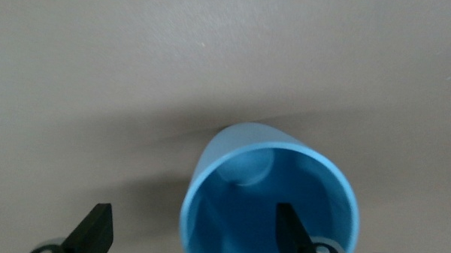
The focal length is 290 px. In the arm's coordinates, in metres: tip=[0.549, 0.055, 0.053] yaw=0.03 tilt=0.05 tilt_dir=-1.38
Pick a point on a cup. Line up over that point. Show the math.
Cup: at (269, 206)
Where the gripper would land: (194, 210)
Error right in the image ≈ 0.051 m
Error up in the image ≈ -0.024 m
Image right, in the arm's axes = (cos(yaw), sin(yaw)) = (cos(0.03), sin(0.03)) = (1.000, 0.030)
Image up, in the arm's axes = (-sin(yaw), cos(yaw)) = (-0.030, 1.000)
Move = error right × image right + error up × image up = 0.051 × (1.000, 0.030) + (-0.024) × (-0.030, 1.000) = (0.052, -0.022) m
Target = tip + move = (0.549, 0.055) + (0.052, -0.022) = (0.601, 0.033) m
Distance to move = √(0.052² + (-0.022)²) = 0.056 m
Already lined up (within 0.02 m)? 0.056 ≥ 0.02, so no
